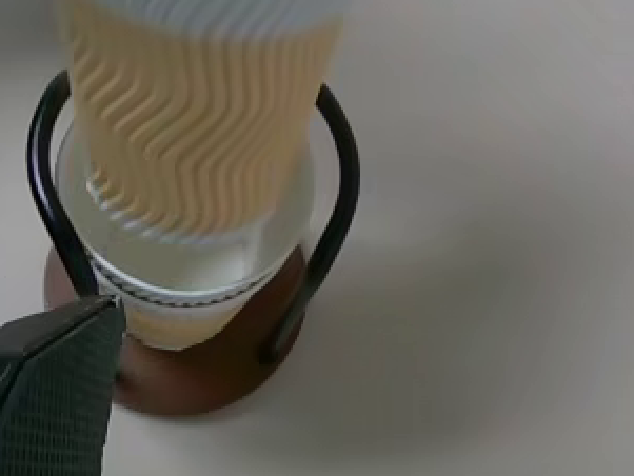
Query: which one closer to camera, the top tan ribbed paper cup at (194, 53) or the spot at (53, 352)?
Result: the spot at (53, 352)
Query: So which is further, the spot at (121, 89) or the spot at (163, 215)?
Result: the spot at (163, 215)
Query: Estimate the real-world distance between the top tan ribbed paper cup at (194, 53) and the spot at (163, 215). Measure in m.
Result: 0.057 m
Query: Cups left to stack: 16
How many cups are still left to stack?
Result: 16 cups
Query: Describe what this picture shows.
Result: A tan cup with wavy ribs is above another cup that sits in a holder with a round brown base and dark curved bars, with part of a dark gripper at the lower left.
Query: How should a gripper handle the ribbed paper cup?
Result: Hold it gently around the ribbed sides so the paper doesn't get crushed.
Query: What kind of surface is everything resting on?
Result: A plain, light grey surface
